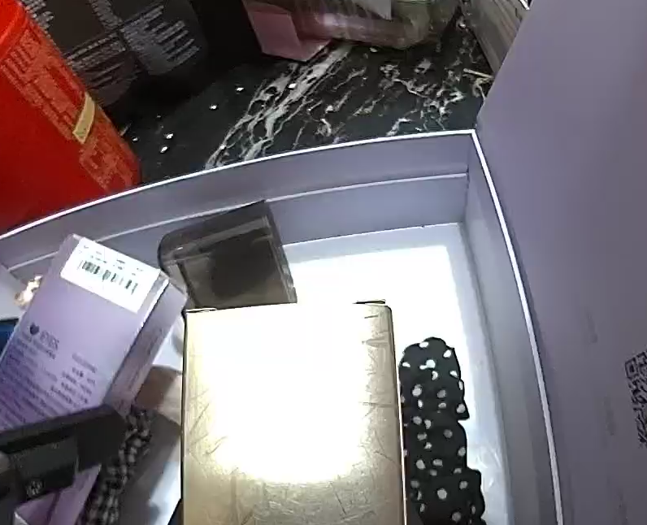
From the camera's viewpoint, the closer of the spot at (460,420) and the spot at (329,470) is the spot at (329,470).
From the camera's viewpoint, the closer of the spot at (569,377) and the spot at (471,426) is the spot at (569,377).
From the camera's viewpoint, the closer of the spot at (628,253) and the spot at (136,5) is the spot at (628,253).
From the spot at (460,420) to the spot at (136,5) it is 26.0 centimeters.
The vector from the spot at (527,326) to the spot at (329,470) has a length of 8.3 centimeters.
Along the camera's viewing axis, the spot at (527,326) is 14.0 centimeters out.
